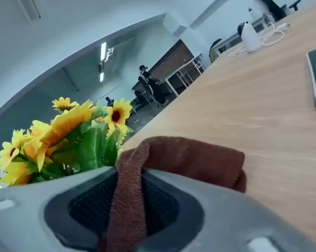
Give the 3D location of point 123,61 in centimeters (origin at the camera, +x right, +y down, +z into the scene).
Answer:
(-157.6, -305.8, 510.0)

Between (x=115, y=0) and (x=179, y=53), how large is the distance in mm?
2345

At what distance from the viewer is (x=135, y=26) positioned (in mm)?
2042

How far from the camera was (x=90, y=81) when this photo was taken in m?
4.703

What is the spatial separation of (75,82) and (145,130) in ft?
18.546

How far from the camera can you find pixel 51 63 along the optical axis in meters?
1.314

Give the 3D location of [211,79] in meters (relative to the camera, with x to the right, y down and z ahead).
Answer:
(0.227, -0.184, 0.479)

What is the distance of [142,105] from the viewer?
555.5 cm

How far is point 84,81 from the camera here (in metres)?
4.585

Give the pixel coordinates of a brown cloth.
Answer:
[191,160]

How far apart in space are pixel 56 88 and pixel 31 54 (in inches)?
143.62

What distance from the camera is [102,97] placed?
198.76 inches

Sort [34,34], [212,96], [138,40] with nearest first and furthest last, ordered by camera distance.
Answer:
[212,96] → [34,34] → [138,40]

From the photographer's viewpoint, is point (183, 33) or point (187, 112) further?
point (183, 33)

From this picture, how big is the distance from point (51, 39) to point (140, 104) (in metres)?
4.455

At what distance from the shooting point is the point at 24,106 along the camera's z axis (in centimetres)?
285.2

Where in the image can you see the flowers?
(71,138)

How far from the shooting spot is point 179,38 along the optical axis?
295.0cm

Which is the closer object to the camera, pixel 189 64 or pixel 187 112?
pixel 187 112
